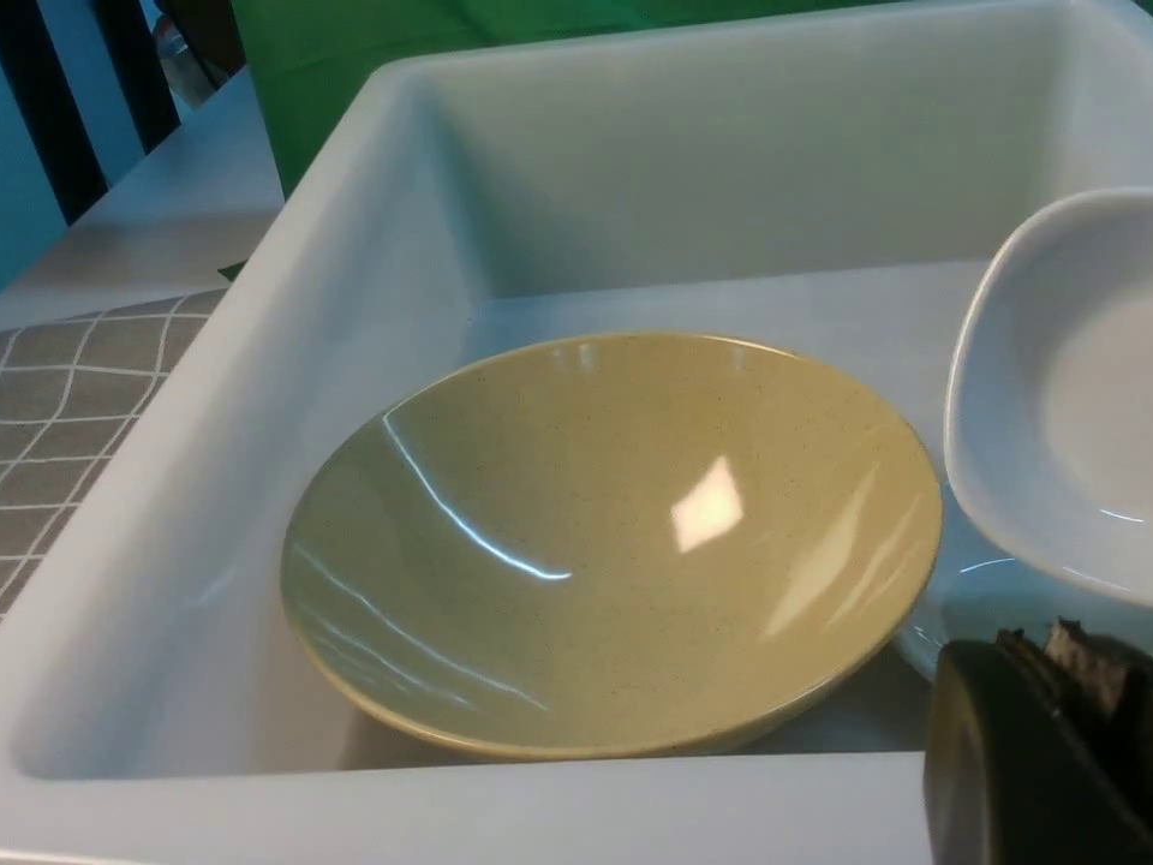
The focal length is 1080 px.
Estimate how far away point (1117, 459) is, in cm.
34.6
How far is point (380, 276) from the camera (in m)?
0.495
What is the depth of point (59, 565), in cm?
28.3
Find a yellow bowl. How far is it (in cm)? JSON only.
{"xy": [608, 554], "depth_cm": 44.4}
